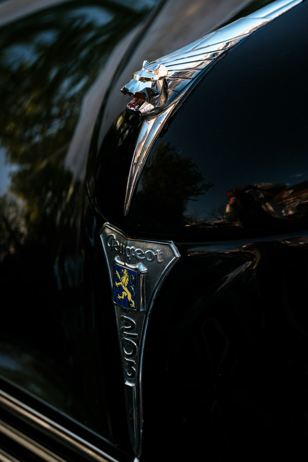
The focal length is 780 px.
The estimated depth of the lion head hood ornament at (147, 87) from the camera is 70.1 cm.
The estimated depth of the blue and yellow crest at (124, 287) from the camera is 74.7 cm.
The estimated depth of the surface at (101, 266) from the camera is 79.3 cm.
